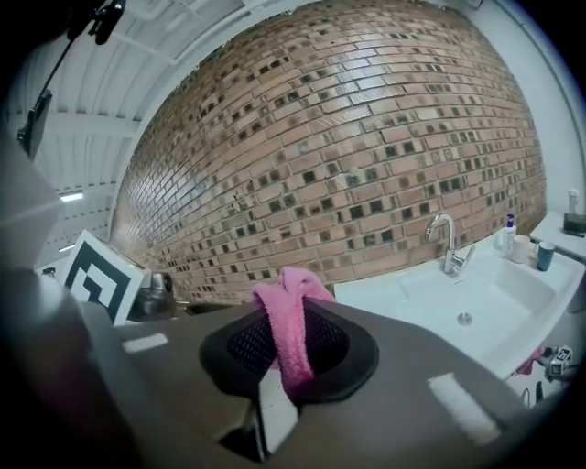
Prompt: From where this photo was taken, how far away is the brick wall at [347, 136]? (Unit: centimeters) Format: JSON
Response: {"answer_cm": 42.7}

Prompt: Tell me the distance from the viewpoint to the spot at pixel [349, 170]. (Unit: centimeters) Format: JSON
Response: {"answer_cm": 46.0}

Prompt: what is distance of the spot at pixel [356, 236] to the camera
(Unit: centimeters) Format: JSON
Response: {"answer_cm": 51.2}

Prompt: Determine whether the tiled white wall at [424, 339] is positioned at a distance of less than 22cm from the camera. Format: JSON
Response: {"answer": null}

